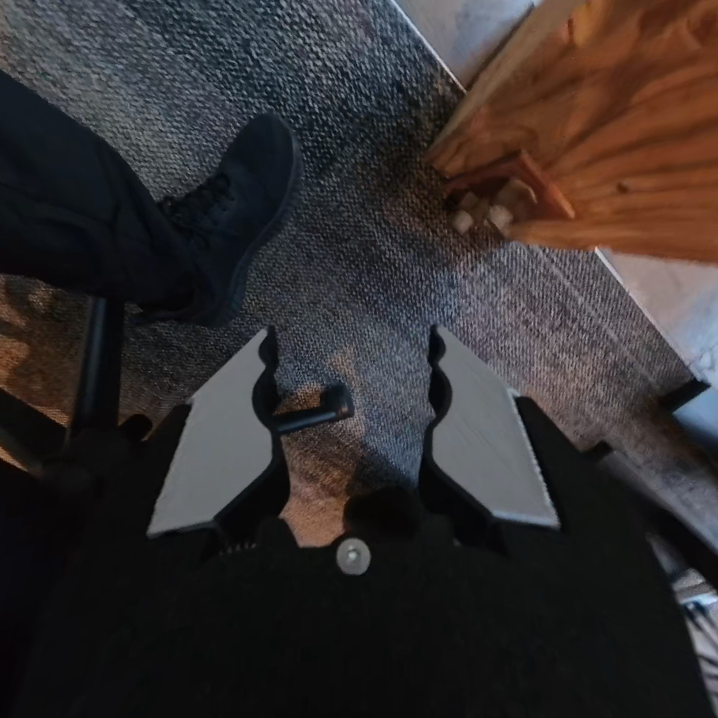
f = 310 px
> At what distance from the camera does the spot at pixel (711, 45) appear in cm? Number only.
11.5
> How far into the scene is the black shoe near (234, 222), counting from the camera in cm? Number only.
39.9
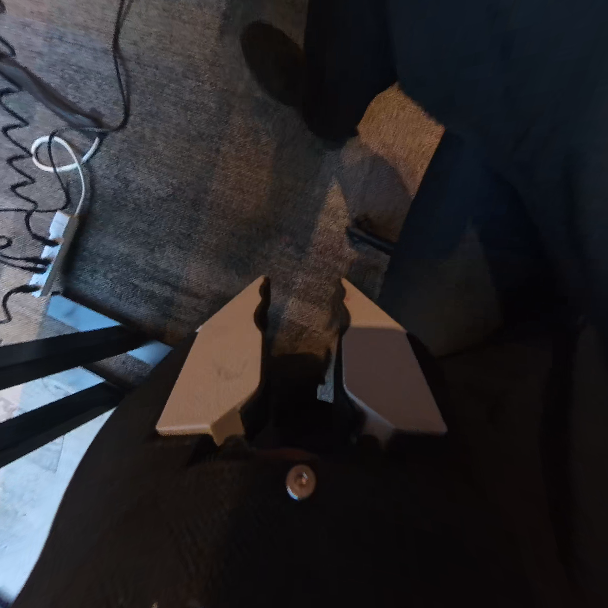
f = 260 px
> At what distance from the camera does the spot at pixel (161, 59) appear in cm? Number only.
69.0
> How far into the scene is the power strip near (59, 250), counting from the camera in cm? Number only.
74.8
